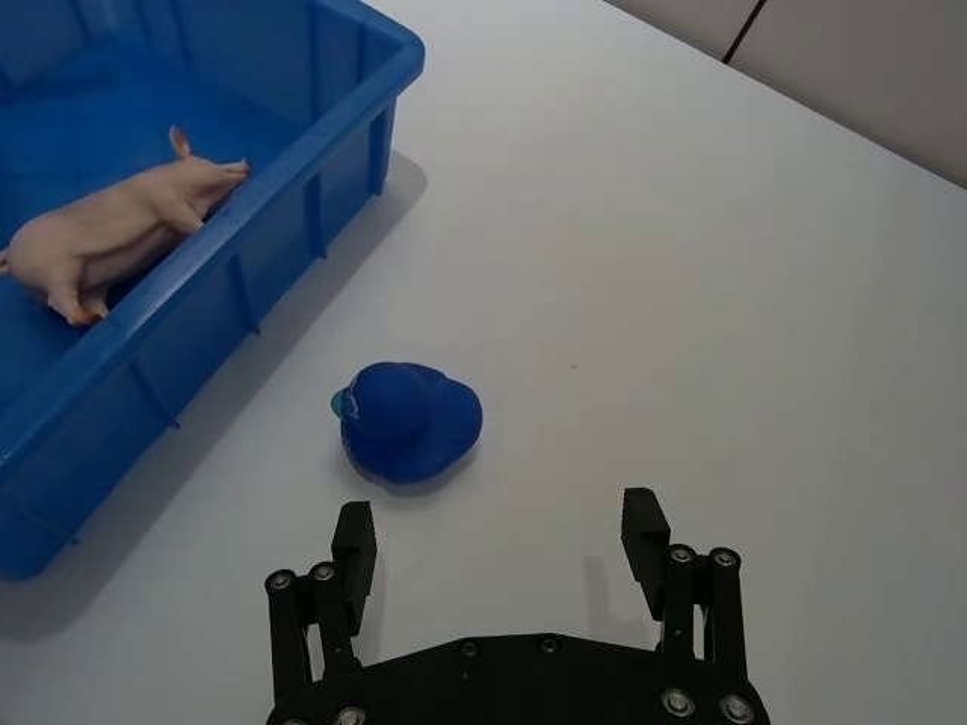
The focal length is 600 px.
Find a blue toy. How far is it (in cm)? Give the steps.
Position in the image: (410, 422)
Edge pixels: (344, 441), (477, 397)
Size in pixels = √((477 - 344)² + (441 - 397)²) = 140 px
True size ≈ 5.1 cm
Depth = focal length · true size / size in pixels = 600 · 5.1 / 140 = 21.9 cm
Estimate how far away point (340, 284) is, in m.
0.258
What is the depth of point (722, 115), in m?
0.381
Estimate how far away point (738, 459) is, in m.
0.257
